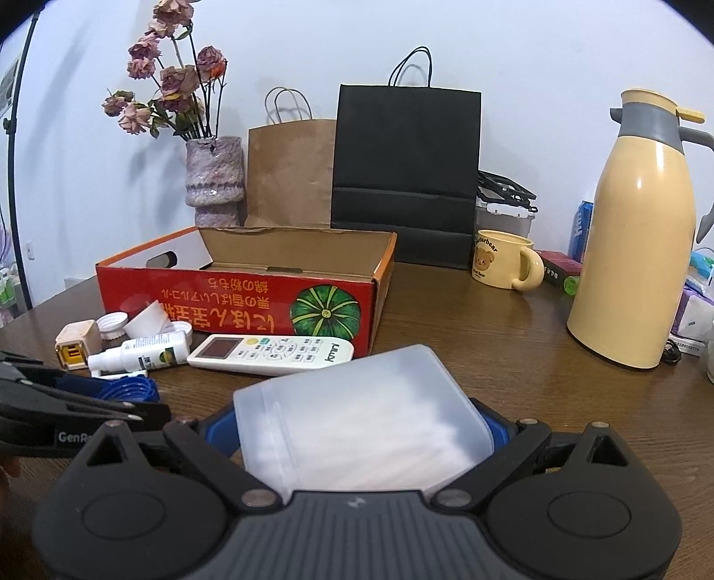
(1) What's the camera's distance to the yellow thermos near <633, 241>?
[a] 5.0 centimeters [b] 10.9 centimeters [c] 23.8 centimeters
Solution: [c] 23.8 centimeters
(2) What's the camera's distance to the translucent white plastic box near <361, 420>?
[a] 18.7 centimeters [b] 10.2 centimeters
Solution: [b] 10.2 centimeters
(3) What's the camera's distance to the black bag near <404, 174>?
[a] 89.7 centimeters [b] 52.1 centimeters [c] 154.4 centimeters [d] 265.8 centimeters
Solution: [b] 52.1 centimeters
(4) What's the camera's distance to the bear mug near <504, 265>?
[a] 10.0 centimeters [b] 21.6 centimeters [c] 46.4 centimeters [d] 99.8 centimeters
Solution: [c] 46.4 centimeters
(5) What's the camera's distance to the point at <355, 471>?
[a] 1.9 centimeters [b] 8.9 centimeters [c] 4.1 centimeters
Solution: [b] 8.9 centimeters
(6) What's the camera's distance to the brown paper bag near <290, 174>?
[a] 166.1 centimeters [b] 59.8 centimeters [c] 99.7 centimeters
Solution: [b] 59.8 centimeters
